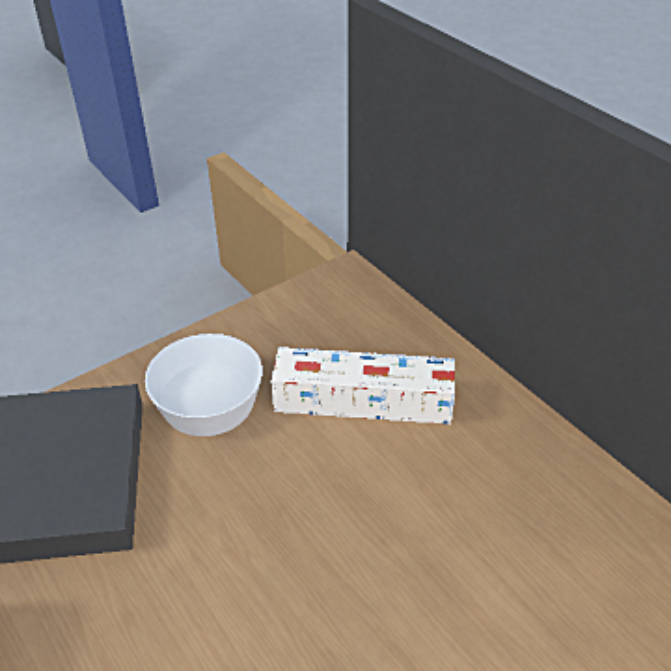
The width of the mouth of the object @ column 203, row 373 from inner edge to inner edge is 0.100m.
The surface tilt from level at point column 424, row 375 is 0°.
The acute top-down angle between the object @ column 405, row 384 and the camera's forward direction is 84°.
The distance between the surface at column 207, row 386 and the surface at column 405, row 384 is 0.185m.
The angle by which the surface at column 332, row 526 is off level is 0°.
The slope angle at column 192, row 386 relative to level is 0°.
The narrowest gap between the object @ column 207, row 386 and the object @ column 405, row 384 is 0.011m.
